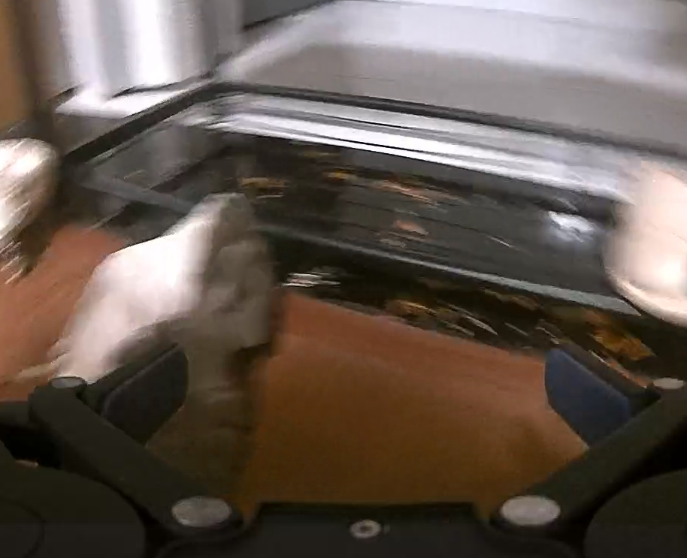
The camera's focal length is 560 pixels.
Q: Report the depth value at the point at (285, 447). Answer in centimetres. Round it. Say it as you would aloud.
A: thirty-one centimetres
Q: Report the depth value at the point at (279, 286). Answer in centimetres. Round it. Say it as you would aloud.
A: forty-four centimetres
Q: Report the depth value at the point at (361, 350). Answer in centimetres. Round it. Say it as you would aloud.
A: thirty-eight centimetres
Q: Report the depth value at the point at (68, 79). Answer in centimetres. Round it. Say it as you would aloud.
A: ninety centimetres
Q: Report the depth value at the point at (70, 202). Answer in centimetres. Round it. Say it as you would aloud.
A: fifty-five centimetres
